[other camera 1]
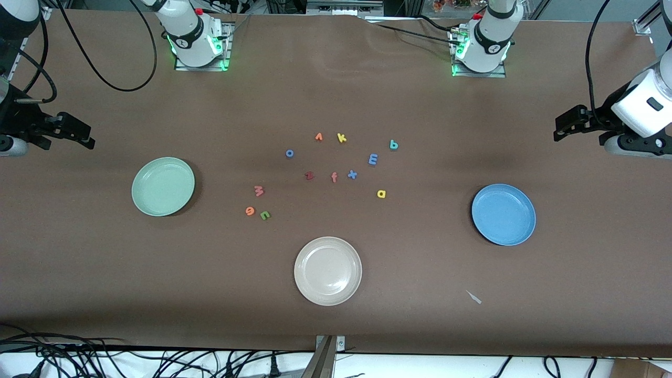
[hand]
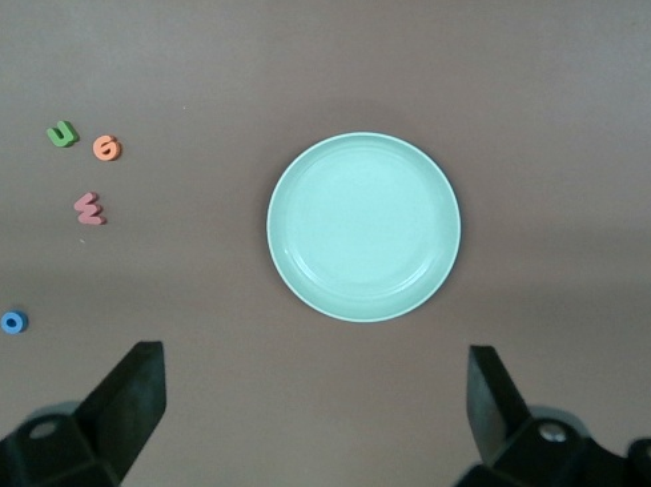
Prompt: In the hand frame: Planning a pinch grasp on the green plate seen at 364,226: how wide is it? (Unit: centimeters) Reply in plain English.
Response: Maybe 20.0 cm.

